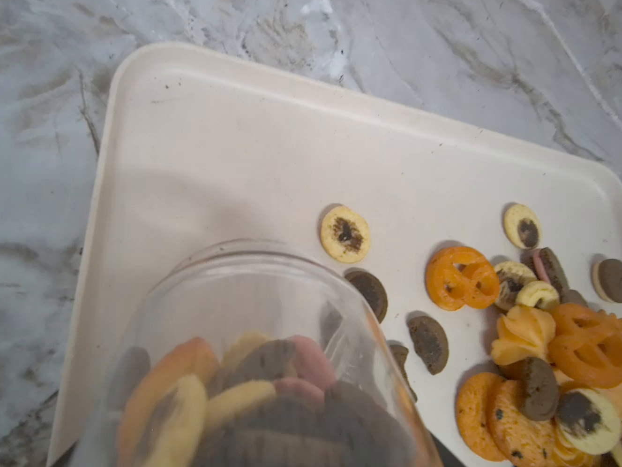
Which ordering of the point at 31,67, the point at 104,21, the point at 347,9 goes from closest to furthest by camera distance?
the point at 31,67 < the point at 104,21 < the point at 347,9

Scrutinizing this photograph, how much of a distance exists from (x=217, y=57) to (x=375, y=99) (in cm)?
9.9

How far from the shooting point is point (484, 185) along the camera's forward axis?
24.8cm

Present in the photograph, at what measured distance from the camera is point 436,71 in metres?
0.27

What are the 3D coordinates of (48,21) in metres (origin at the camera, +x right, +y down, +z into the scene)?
(-0.132, -0.100, 0.147)

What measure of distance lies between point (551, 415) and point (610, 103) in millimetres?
310

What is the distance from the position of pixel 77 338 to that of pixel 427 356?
0.17m

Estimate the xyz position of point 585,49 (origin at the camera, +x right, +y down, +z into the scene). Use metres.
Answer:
(0.260, -0.165, 0.369)

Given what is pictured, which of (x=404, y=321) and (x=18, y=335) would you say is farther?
(x=404, y=321)

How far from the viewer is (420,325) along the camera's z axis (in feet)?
0.61

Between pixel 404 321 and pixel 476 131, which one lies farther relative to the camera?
pixel 476 131

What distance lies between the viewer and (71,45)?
149mm

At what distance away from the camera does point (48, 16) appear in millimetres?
148

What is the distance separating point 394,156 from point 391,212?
0.04 m

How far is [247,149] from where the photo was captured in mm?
172

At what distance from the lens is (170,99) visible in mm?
160

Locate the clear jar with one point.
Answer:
(255,298)

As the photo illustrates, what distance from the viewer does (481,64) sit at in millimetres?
291
